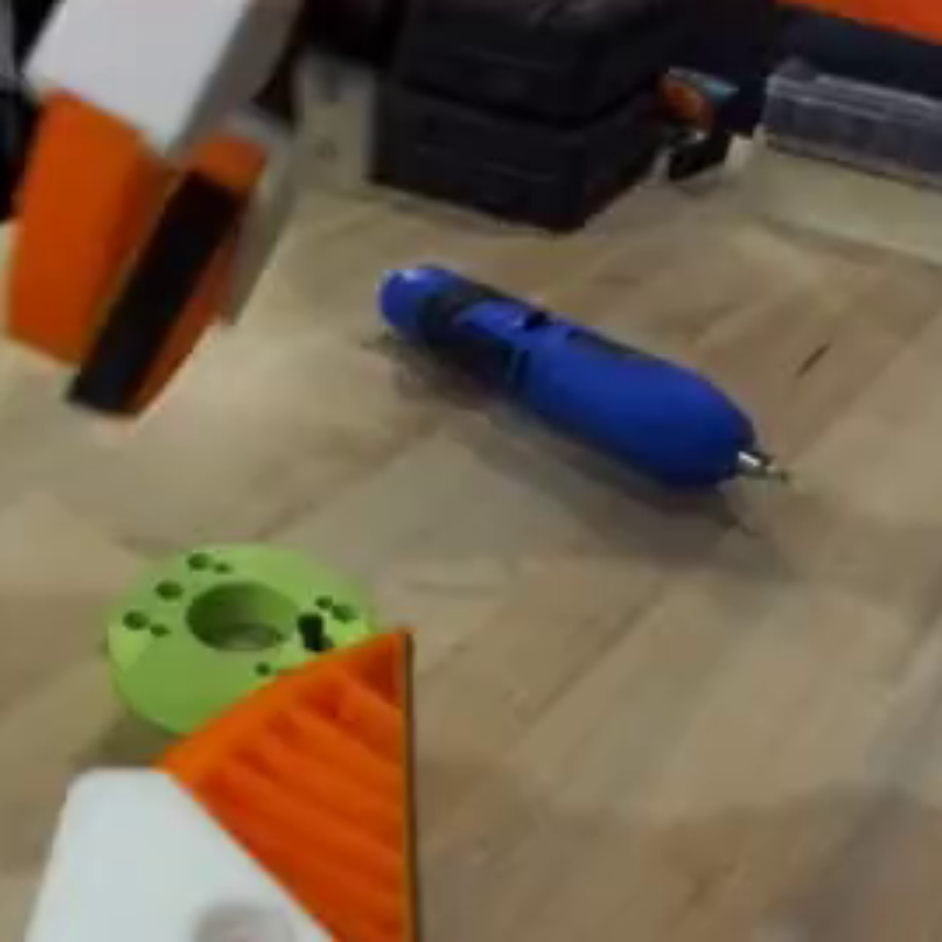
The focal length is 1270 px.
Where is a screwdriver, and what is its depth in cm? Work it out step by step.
Position in the image: (576, 369)
Edge pixels: (556, 431), (599, 335)
Size in pixels = √((599 − 556)² + (431 − 335)²) = 105 px
Real size ≈ 4.6 cm
Depth = focal length × real size / size in pixels = 1270 × 4.6 / 105 = 55.6 cm
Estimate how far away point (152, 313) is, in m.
0.300
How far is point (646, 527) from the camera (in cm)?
53.4
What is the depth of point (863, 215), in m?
0.805
